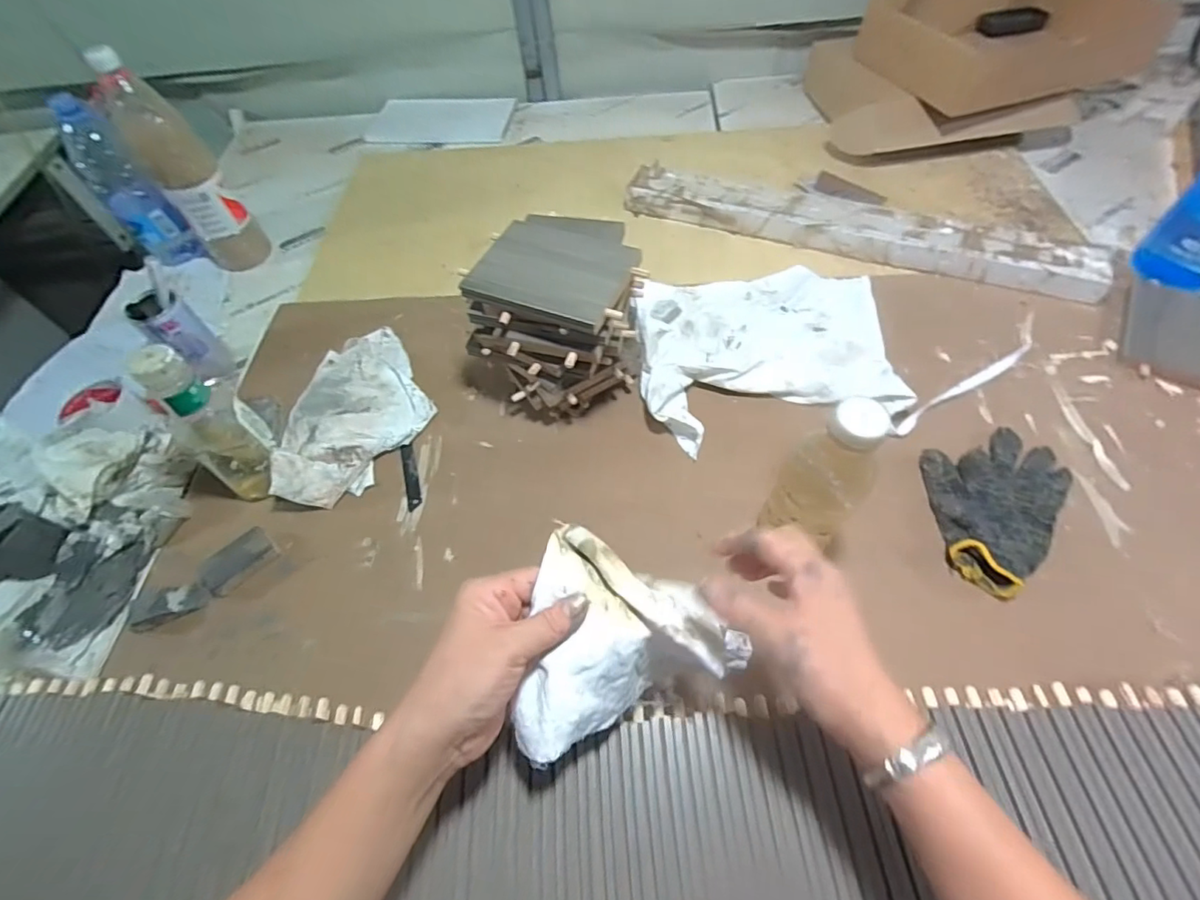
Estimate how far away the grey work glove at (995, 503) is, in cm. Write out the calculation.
Edge pixels: (1002, 427), (1003, 600)
Actual span ~ 17.8 cm
Apparent span = sqrt((1003 - 1002)**2 + (600 - 427)**2) = 173 px
Focal length ~ 550 px
Depth = focal length * actual span / apparent span = 550 * 17.8 / 173 = 56.6 cm
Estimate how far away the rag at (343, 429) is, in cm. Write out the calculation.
Edge pixels: (407, 352), (271, 495)
Actual span ~ 24.4 cm
Apparent span = sqrt((407 - 271)**2 + (495 - 352)**2) = 197 px
Depth = focal length * actual span / apparent span = 550 * 24.4 / 197 = 68.1 cm
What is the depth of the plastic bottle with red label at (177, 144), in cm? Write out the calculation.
Edge pixels: (86, 48), (259, 265)
Actual span ~ 41.0 cm
Apparent span = sqrt((259 - 86)**2 + (265 - 48)**2) = 278 px
Depth = focal length * actual span / apparent span = 550 * 41.0 / 278 = 81.1 cm
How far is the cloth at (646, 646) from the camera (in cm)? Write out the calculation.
Edge pixels: (556, 527), (555, 763)
Actual span ~ 14.9 cm
Apparent span = sqrt((556 - 555)**2 + (763 - 527)**2) = 236 px
Depth = focal length * actual span / apparent span = 550 * 14.9 / 236 = 34.7 cm
